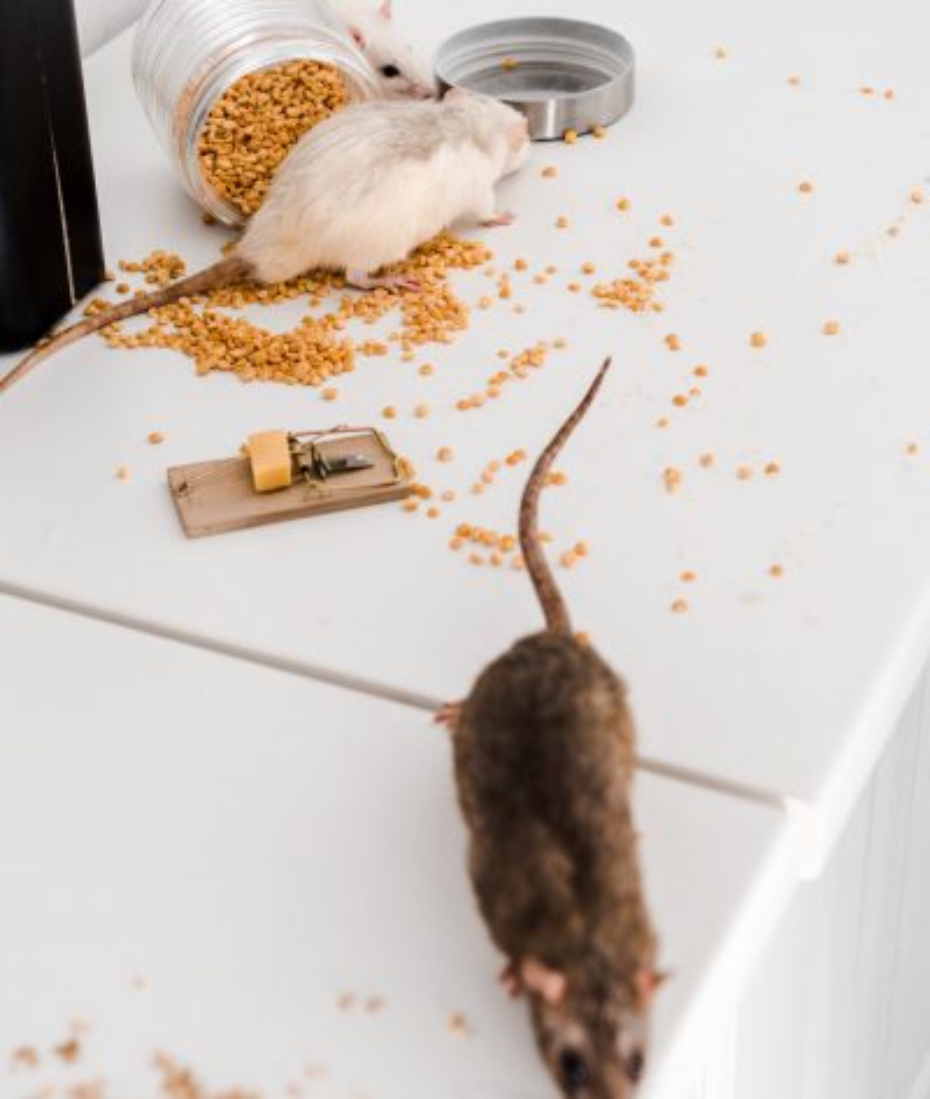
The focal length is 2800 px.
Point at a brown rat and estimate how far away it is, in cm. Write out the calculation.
Pixel: (559, 835)
Endpoints: (587, 1093), (601, 368)
Apparent span = sqrt((601 - 587)**2 + (1093 - 368)**2) = 725 px
Physical span ~ 21.9 cm
Depth = focal length * physical span / apparent span = 2800 * 21.9 / 725 = 84.6 cm
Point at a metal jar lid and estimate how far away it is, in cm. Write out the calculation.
Pixel: (545, 70)
Endpoints: (438, 54), (631, 87)
Apparent span = sqrt((631 - 438)**2 + (87 - 54)**2) = 196 px
Physical span ~ 9.4 cm
Depth = focal length * physical span / apparent span = 2800 * 9.4 / 196 = 134.3 cm
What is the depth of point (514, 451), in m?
1.067
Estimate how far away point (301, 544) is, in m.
1.026
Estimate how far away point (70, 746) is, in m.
0.947
